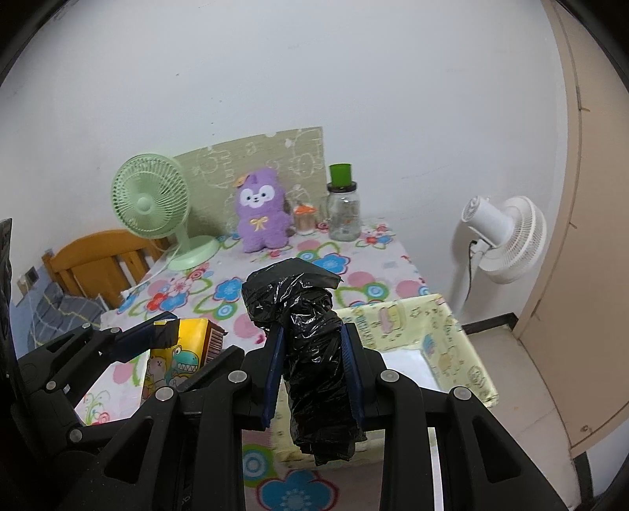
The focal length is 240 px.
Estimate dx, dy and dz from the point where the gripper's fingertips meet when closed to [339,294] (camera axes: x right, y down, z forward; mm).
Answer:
(46, 9, 304)

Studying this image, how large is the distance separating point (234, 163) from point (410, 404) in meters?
0.694

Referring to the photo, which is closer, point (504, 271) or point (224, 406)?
point (224, 406)

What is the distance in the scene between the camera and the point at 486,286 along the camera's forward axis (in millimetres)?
909

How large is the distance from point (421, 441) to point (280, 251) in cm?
55.9

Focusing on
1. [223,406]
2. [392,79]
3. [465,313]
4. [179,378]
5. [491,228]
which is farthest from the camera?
[465,313]

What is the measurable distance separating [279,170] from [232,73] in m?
0.323

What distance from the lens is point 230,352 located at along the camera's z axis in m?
0.120

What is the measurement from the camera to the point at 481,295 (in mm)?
942

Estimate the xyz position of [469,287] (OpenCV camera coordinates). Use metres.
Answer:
(0.512, 0.059, 0.671)

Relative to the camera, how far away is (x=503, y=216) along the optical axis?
52.4 centimetres

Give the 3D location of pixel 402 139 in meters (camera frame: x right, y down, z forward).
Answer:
(0.254, -0.365, 0.579)

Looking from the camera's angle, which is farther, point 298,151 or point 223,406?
point 298,151

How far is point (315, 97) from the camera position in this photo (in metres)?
0.518

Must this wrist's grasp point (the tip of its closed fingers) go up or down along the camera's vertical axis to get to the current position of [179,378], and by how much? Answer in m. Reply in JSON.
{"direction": "down", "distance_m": 0.022}

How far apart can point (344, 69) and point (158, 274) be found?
0.747 metres

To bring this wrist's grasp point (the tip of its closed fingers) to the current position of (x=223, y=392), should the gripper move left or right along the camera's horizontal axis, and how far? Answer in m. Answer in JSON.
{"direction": "left", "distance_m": 0.031}

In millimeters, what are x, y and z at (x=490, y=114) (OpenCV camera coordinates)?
(572, -496, 497)

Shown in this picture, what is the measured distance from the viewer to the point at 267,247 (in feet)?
2.003

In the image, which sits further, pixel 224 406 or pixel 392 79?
pixel 392 79

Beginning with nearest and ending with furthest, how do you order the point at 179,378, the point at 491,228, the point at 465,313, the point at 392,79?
the point at 179,378 < the point at 392,79 < the point at 491,228 < the point at 465,313

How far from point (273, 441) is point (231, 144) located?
0.673 metres

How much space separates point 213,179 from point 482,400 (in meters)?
0.756

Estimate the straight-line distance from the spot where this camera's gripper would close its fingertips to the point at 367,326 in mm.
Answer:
156

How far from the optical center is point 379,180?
2.134ft

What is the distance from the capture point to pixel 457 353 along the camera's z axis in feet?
0.681

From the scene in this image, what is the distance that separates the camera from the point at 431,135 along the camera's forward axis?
1.856 ft
